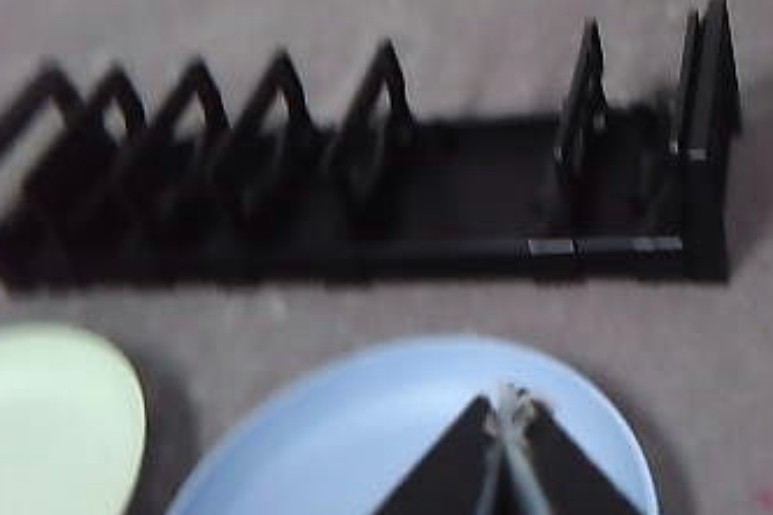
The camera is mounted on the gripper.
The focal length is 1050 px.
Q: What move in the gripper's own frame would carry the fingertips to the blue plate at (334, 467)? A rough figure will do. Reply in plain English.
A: I'd say 8 cm left, 20 cm down and 27 cm forward.
